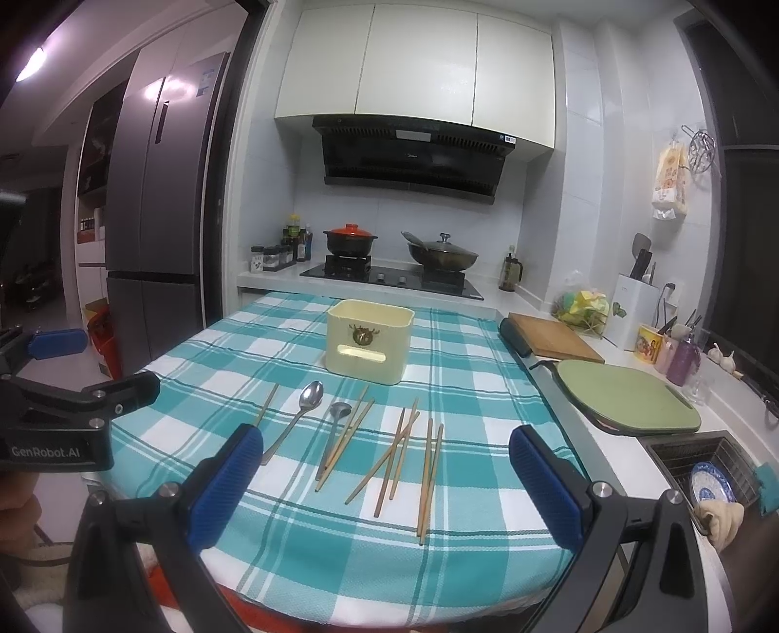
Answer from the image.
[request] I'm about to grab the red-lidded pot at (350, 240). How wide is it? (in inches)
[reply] 7.9 in
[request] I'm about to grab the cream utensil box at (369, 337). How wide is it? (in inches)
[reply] 6.3 in
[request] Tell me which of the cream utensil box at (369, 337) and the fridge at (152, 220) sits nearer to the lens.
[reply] the cream utensil box
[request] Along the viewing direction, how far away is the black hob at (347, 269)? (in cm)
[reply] 129.2 cm
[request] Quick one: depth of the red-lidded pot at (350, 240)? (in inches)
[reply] 48.8 in
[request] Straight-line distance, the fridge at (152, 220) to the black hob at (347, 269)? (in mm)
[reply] 979 mm
